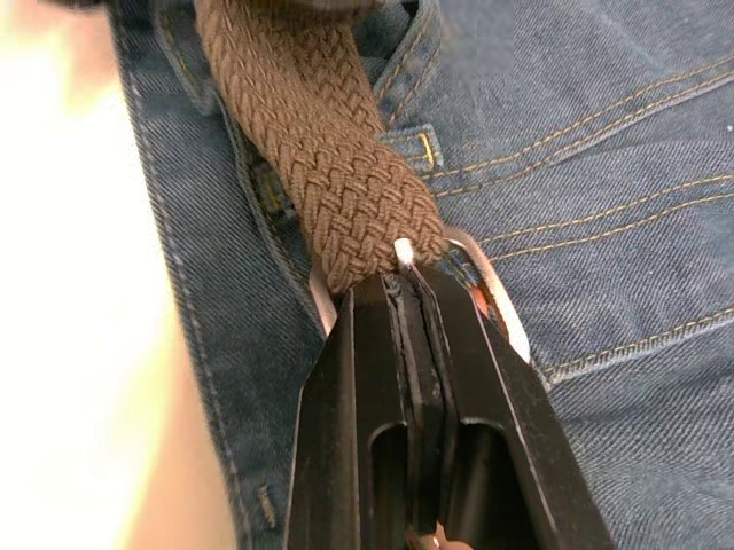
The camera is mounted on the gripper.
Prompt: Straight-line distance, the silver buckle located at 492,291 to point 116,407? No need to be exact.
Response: Roughly 97 mm

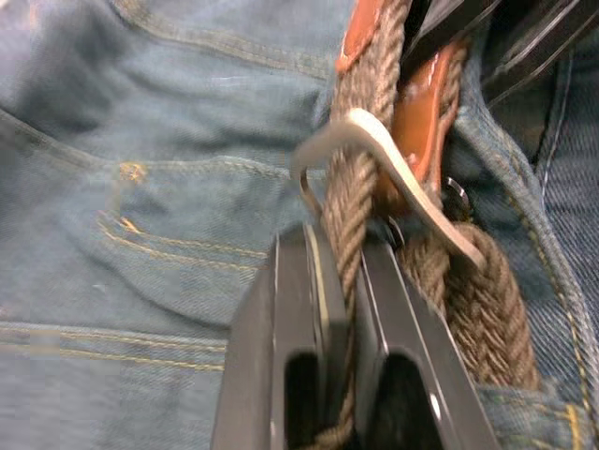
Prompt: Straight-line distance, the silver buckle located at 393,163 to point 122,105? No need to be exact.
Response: Roughly 184 mm

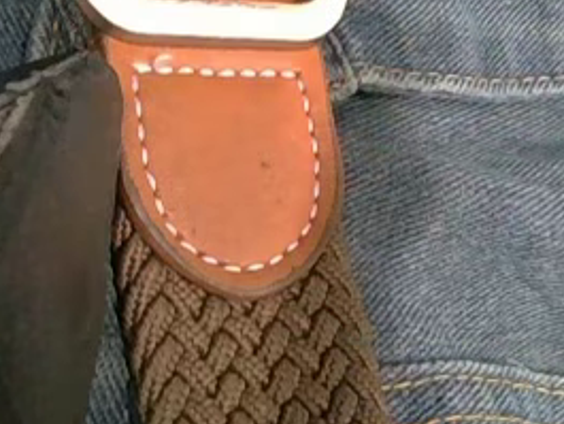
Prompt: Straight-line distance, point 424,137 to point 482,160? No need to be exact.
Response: Roughly 14 mm

